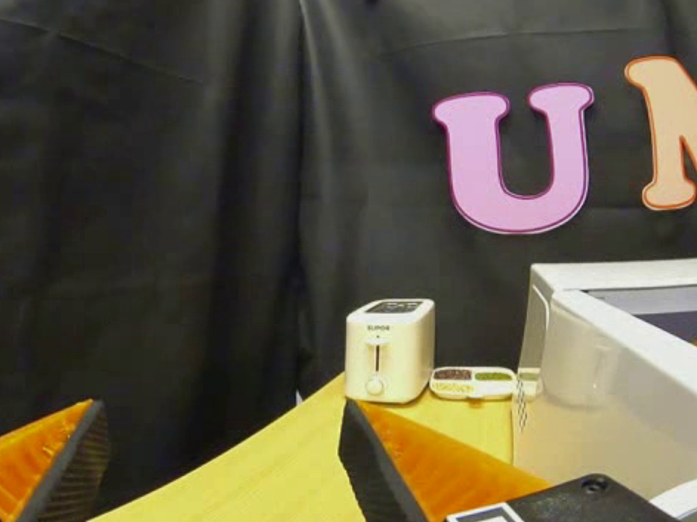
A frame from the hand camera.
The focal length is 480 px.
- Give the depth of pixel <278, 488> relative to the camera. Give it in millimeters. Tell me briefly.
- Measured from the camera, pixel <278, 488> is 424 millimetres away.
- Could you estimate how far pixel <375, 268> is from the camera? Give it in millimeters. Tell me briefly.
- Pixel <375, 268> sits 950 millimetres from the camera.
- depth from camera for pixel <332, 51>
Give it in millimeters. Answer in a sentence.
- From where the picture was taken, pixel <332, 51> is about 948 millimetres away.
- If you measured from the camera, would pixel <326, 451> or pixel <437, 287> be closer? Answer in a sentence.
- In this photo, of pixel <326, 451> and pixel <437, 287>, the one closer to the camera is pixel <326, 451>.
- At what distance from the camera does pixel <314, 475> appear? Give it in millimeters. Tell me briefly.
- From the lens, pixel <314, 475> is about 463 millimetres away.
